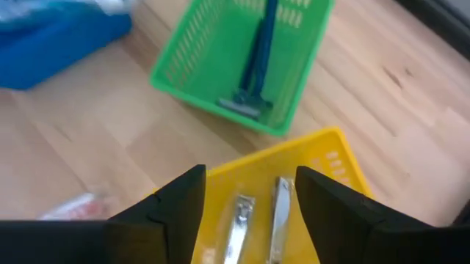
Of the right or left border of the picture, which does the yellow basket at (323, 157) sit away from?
left

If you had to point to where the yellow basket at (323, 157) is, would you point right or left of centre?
right

